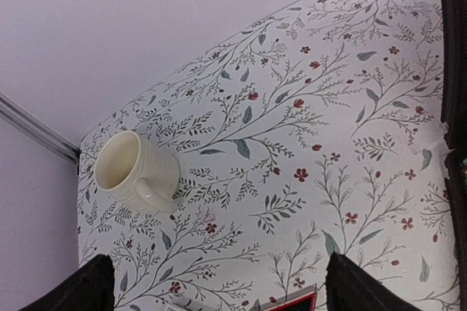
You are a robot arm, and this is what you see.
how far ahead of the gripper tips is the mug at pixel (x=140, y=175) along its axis 20.2 cm.
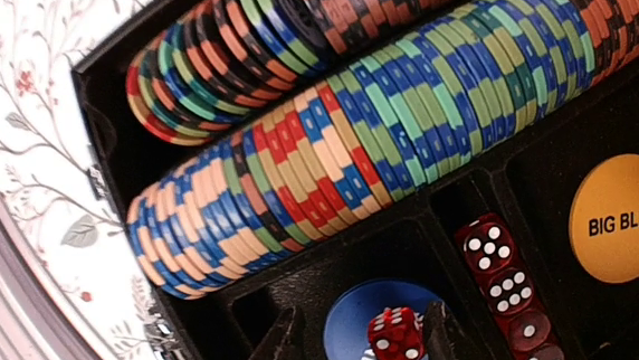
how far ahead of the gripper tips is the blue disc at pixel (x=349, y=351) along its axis 1.3 cm.
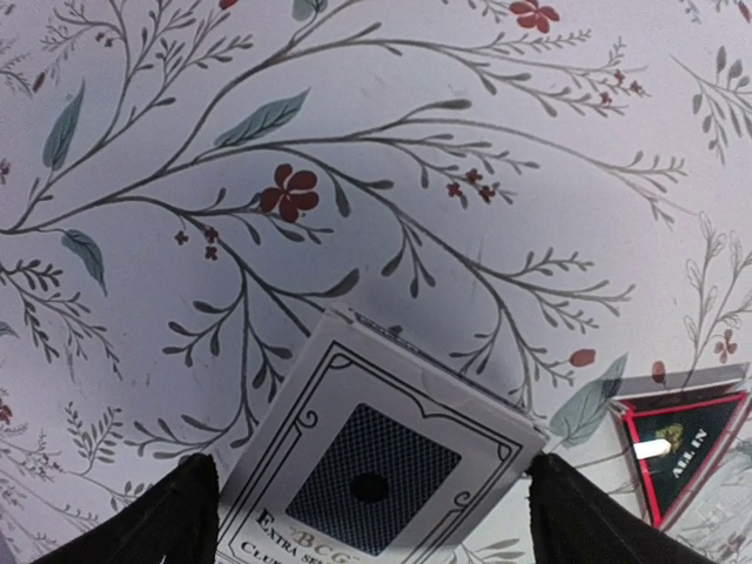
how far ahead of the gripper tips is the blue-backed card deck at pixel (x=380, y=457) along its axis 0.6 cm.
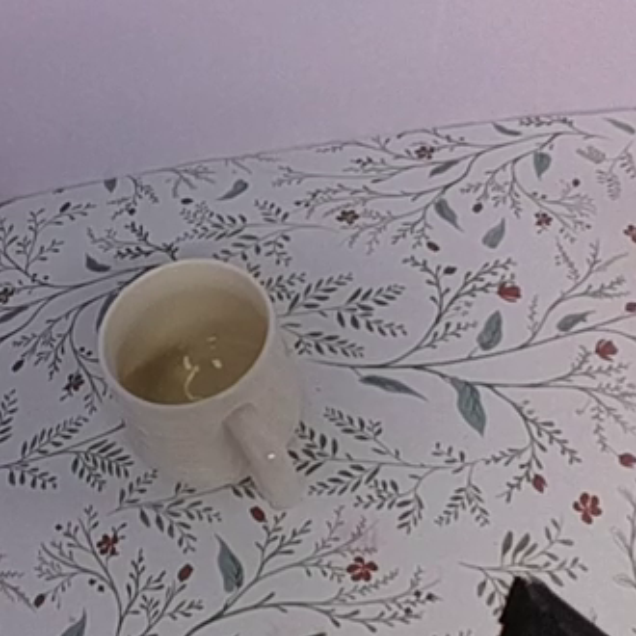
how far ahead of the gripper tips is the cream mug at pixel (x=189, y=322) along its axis 26.8 cm.
